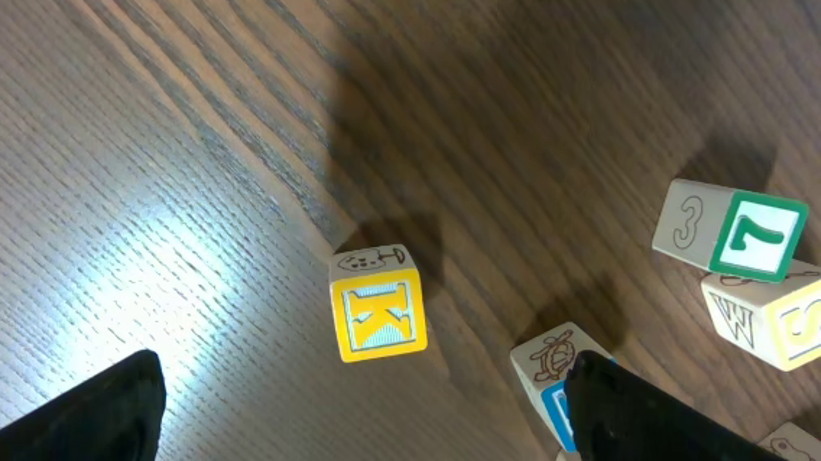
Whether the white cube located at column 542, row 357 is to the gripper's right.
Yes.

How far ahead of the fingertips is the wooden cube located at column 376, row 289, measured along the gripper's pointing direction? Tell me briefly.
Estimated 5.7 centimeters.

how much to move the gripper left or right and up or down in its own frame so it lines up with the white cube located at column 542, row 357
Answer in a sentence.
The gripper should go 7.1 centimeters to the right and 5.9 centimeters down.

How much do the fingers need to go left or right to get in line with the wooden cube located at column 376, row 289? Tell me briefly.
About 0.6 centimeters to the right, I think.

